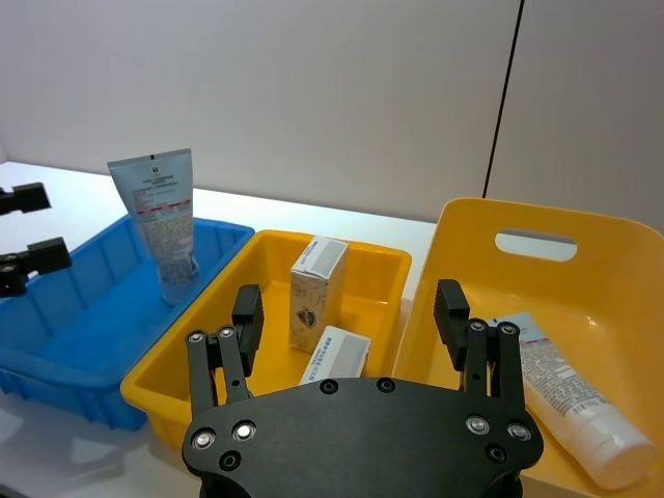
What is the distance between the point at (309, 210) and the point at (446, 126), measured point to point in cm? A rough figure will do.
24
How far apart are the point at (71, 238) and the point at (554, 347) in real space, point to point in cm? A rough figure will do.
64
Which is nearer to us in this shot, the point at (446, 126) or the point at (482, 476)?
point at (482, 476)
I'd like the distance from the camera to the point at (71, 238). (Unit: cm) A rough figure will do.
59
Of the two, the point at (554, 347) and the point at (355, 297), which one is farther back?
point at (355, 297)
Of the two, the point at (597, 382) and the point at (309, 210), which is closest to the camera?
point at (597, 382)
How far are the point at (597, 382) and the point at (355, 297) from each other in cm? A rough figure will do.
24
